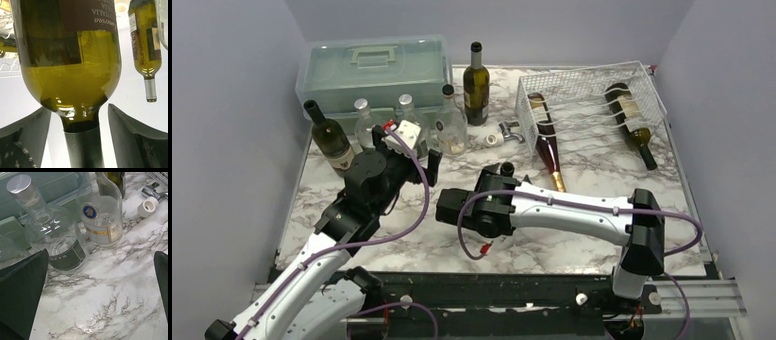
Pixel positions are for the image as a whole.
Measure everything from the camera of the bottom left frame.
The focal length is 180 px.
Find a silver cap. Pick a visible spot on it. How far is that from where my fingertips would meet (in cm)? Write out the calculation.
Where the fingertips would meet: at (100, 255), depth: about 14.9 cm
Silver cap: at (21, 186), depth: about 22.5 cm
Ahead = object depth - fingertip depth = 22.5 - 14.9 = 7.6 cm
Right of the fingertips: about -10.4 cm
Down from the fingertips: about -7.6 cm
Total distance = sqrt(ahead^2 + right^2 + down^2) = sqrt(7.6^2 + (-10.4)^2 + (-7.6)^2) = 15.0 cm
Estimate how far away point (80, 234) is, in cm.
35.7
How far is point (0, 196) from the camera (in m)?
0.32
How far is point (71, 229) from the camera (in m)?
0.32
